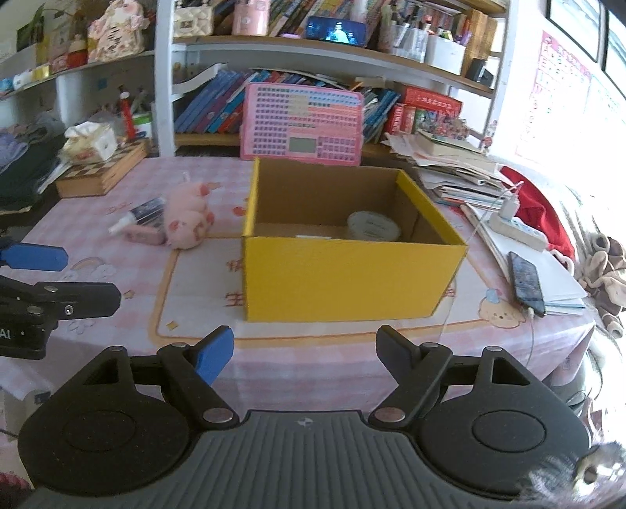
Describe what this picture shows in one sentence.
A robot gripper faces a cluttered desk with a pink checkered tablecloth, where an open yellow box sits among a plush toy, a phone and papers, with shelves of books behind.
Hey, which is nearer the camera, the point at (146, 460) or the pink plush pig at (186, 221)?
the point at (146, 460)
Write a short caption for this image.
Open yellow box on a cluttered desk
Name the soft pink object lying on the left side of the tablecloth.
A plush pig toy
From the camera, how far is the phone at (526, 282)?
approx. 407 millimeters
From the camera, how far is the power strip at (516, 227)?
approx. 533 millimeters
